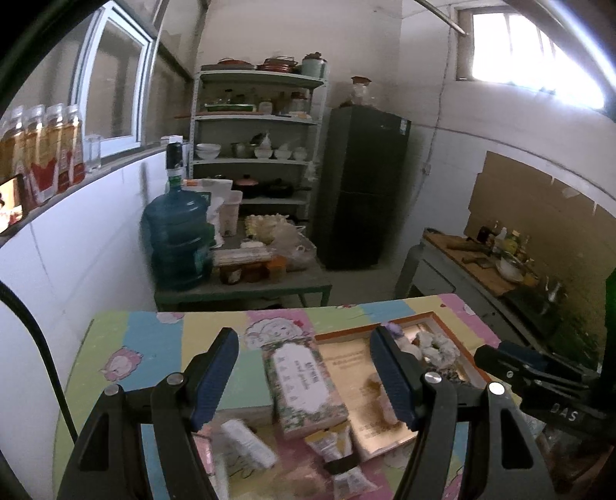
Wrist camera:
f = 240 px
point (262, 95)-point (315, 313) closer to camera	point (315, 313)
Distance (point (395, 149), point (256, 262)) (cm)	148
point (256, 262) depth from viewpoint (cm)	98
